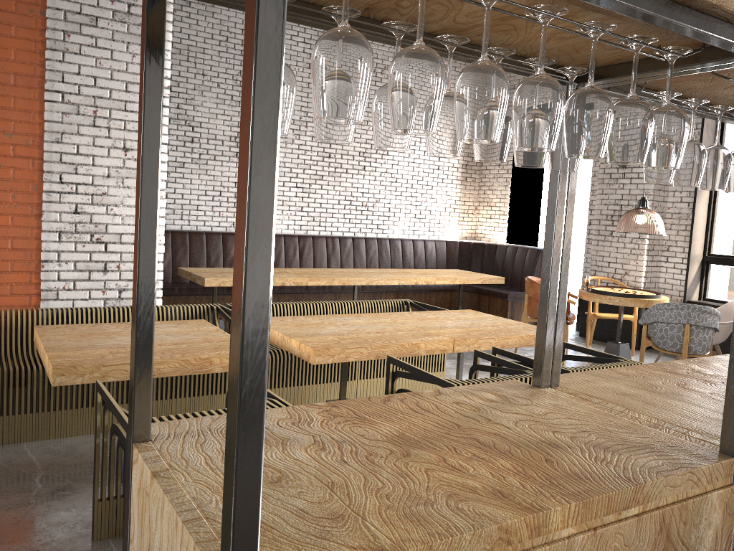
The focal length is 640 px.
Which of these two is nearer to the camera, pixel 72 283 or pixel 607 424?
pixel 607 424

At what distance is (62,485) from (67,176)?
214 centimetres

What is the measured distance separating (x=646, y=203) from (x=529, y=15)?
244 inches

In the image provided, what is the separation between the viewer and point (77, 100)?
444 cm

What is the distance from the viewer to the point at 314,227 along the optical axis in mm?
9492

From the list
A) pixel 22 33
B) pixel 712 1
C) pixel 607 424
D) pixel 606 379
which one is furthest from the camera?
pixel 22 33

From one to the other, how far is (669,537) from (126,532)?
1122 mm

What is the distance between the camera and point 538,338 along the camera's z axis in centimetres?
192

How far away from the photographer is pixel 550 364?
1921 millimetres

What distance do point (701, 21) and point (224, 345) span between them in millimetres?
2806

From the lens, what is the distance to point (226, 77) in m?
8.57

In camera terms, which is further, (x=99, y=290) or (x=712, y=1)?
(x=99, y=290)

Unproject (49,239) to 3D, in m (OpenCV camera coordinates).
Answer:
(-2.21, -0.16, 4.43)

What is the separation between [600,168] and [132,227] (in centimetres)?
628

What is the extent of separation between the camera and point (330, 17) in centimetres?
138

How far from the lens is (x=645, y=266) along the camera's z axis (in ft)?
26.2

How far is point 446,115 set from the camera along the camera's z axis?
1.44m

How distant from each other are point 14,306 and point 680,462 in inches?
171

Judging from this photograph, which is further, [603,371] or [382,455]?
[603,371]

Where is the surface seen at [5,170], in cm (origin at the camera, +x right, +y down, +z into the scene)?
(-243, -62, 428)

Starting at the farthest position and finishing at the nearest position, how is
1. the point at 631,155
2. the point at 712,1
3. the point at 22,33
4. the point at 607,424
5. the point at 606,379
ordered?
the point at 22,33 → the point at 606,379 → the point at 607,424 → the point at 631,155 → the point at 712,1

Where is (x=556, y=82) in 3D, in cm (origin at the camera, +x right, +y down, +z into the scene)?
(36, -34, 121)

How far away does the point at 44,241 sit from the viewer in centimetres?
443
